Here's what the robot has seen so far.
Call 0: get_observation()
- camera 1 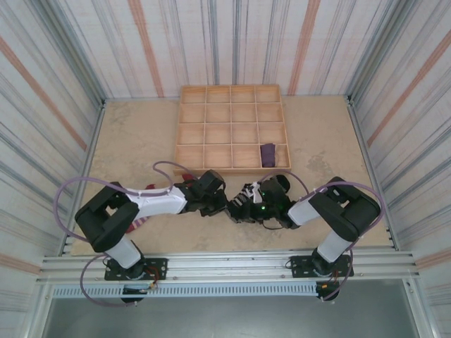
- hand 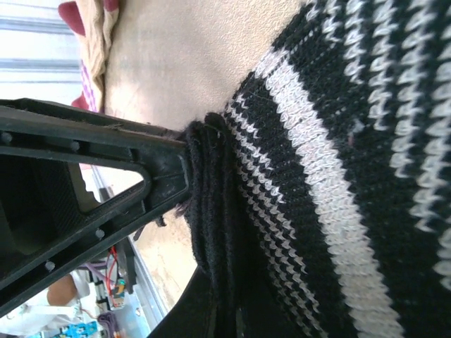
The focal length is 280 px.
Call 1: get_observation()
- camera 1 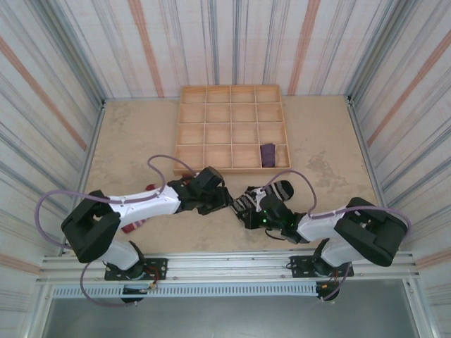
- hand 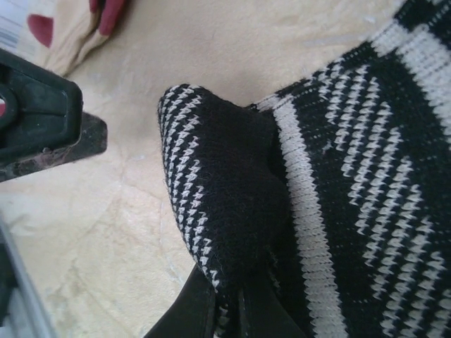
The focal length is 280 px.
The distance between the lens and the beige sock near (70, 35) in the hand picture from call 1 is twenty-five centimetres.
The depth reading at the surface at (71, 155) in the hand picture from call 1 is twelve centimetres.
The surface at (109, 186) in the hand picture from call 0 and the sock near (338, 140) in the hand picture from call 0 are forty-two centimetres apart.
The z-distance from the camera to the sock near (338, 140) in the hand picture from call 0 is six centimetres.
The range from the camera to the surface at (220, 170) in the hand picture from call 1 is eight centimetres.
